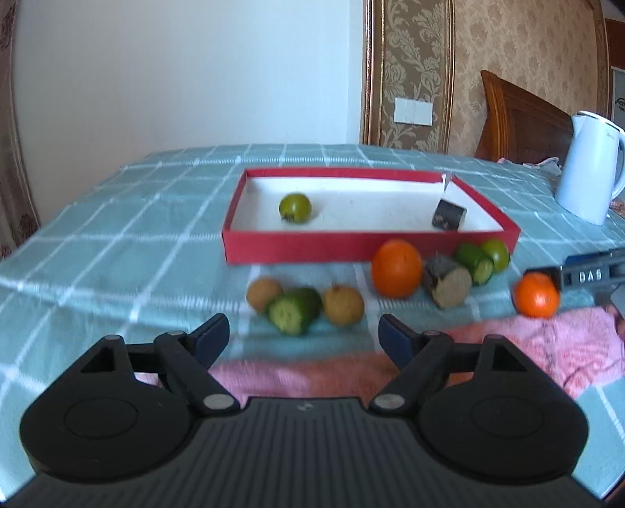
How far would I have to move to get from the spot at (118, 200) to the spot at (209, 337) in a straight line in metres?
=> about 0.385 m
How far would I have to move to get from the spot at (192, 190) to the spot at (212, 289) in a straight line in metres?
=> about 0.247 m
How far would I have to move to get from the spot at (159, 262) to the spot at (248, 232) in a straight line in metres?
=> about 0.098 m
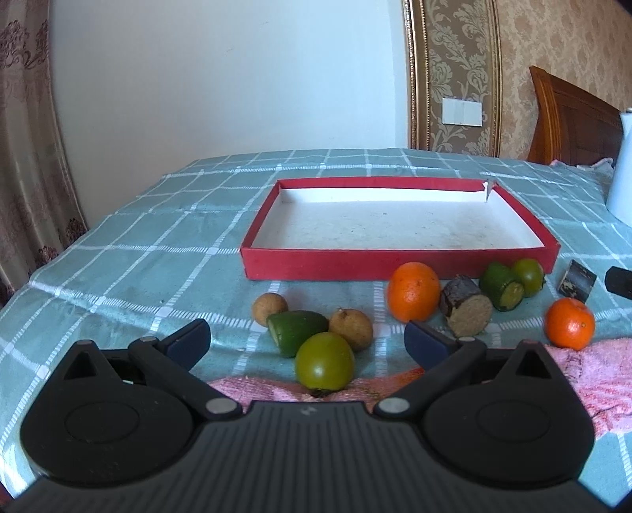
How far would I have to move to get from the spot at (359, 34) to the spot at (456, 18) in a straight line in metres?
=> about 0.345 m
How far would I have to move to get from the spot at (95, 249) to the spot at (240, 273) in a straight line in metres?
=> about 0.249 m
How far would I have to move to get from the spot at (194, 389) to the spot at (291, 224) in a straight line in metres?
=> about 0.289 m
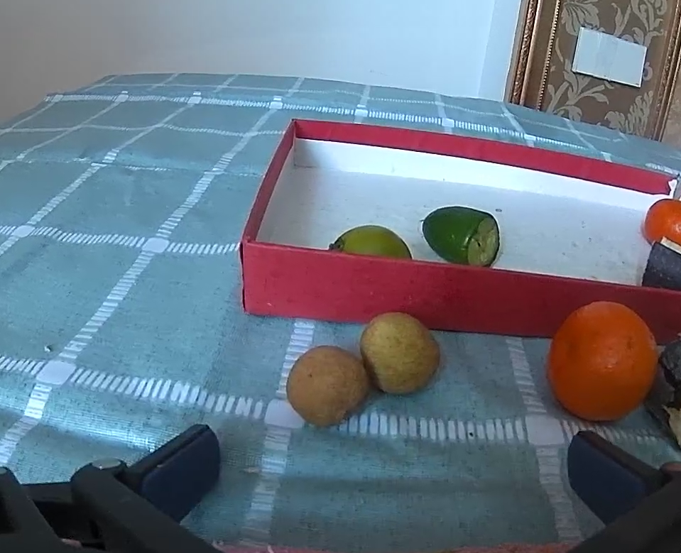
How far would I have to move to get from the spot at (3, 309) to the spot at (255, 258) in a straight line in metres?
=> about 0.122 m
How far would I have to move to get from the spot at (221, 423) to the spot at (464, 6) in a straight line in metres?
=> about 0.898 m
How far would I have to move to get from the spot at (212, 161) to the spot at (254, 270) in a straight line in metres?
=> about 0.196 m
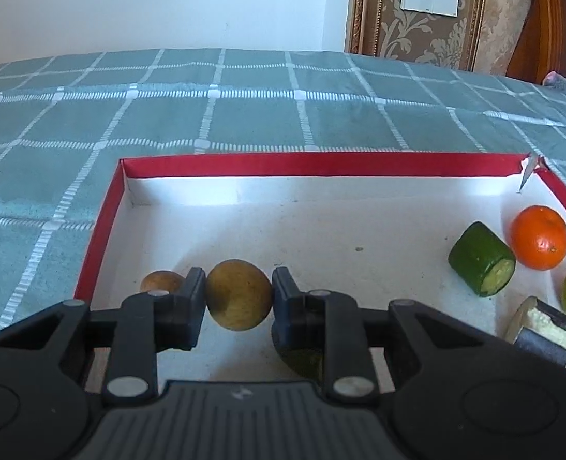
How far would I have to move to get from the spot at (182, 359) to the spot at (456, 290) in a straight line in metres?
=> about 0.151 m
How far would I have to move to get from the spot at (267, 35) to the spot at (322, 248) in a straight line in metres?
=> about 0.645 m
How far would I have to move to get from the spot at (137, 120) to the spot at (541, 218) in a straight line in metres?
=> about 0.335 m
